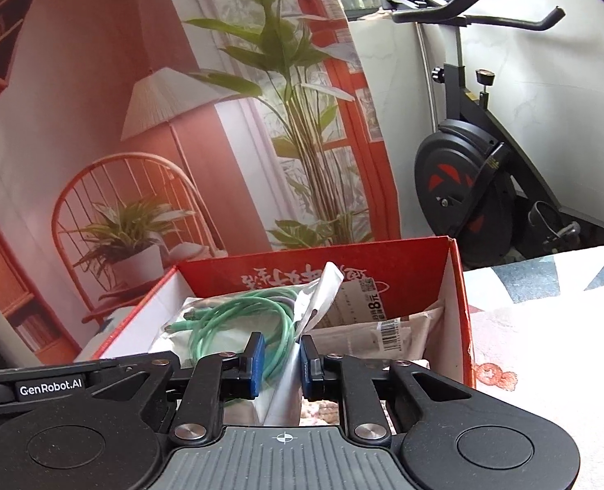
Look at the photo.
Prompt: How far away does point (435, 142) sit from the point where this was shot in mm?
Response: 913 millimetres

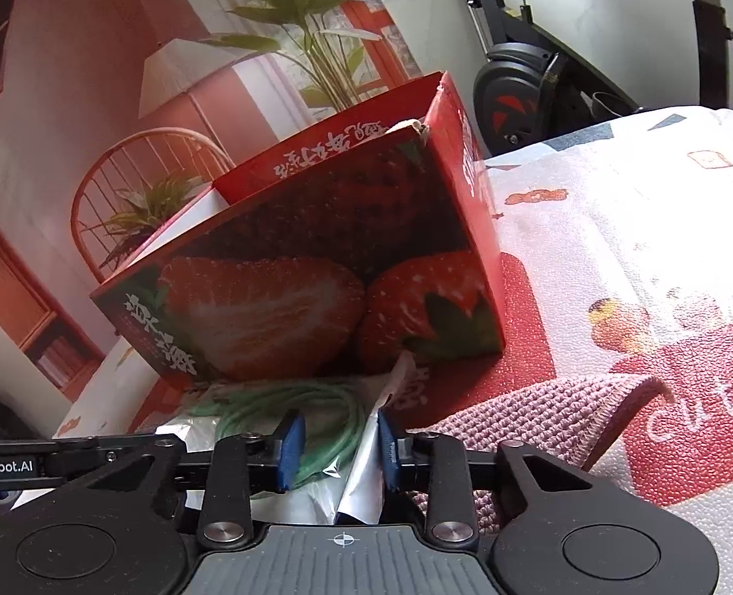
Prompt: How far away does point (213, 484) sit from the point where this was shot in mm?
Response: 68 millimetres

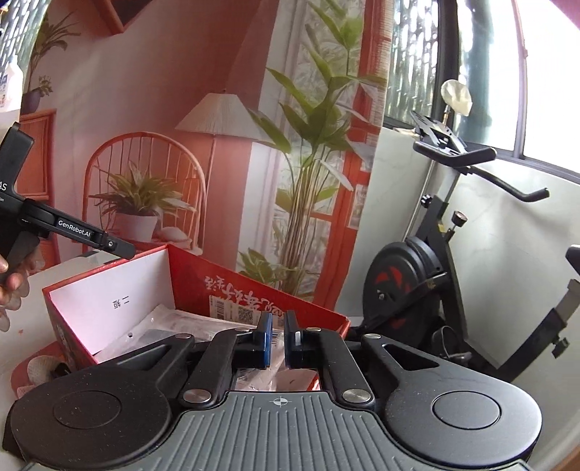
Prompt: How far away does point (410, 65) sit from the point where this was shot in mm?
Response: 1181 millimetres

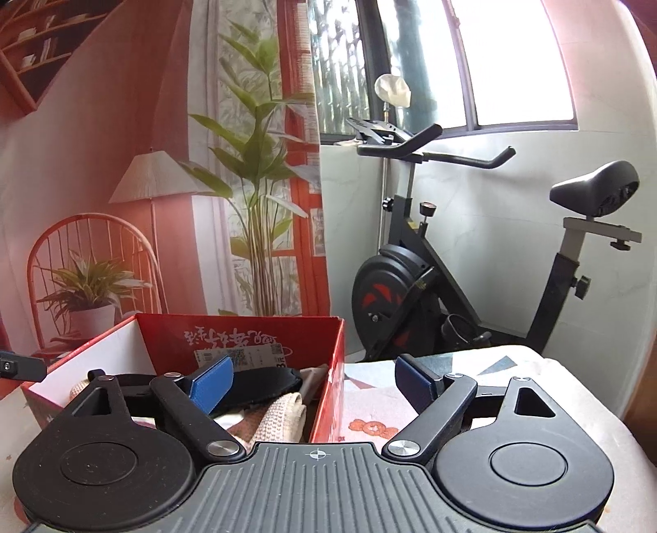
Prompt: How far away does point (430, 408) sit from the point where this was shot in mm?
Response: 73 millimetres

